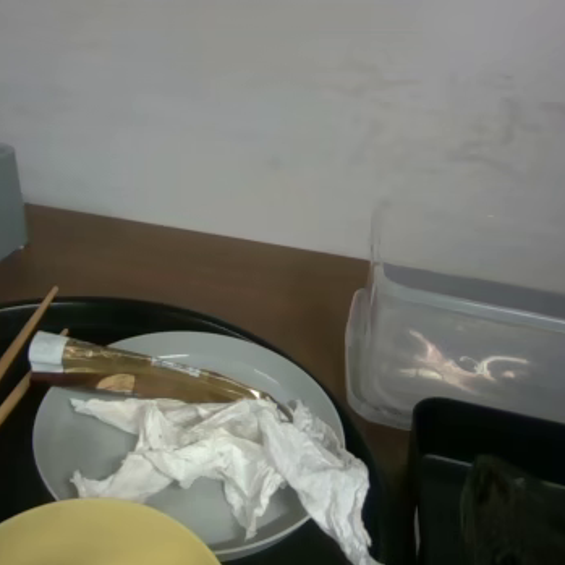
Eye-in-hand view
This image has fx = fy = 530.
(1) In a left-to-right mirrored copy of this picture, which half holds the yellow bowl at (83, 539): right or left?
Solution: right
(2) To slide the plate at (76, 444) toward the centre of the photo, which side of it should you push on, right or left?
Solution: left
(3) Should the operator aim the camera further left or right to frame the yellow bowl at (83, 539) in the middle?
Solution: left
